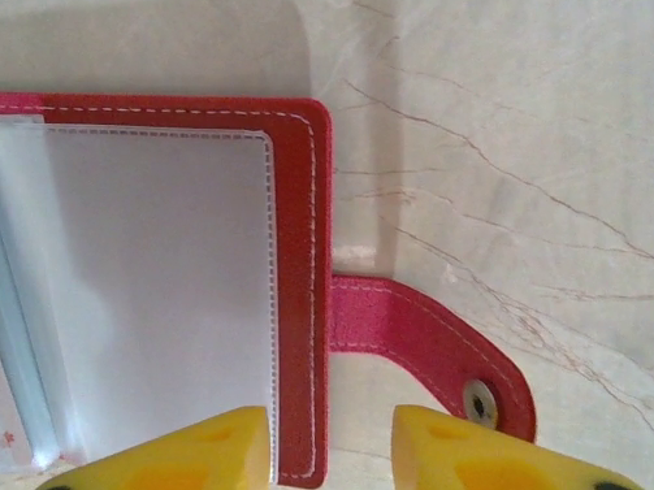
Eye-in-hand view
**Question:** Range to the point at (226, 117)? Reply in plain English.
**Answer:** Maybe 0.102 m.

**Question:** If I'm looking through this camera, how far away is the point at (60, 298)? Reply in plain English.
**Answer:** Roughly 0.121 m from the viewpoint.

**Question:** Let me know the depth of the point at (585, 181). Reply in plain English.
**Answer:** Roughly 0.108 m.

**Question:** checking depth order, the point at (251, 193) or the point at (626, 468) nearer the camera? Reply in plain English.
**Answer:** The point at (251, 193) is in front.

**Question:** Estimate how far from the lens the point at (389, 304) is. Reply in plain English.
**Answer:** It's roughly 0.120 m from the lens.

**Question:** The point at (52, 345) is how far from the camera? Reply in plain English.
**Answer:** Looks like 0.126 m.

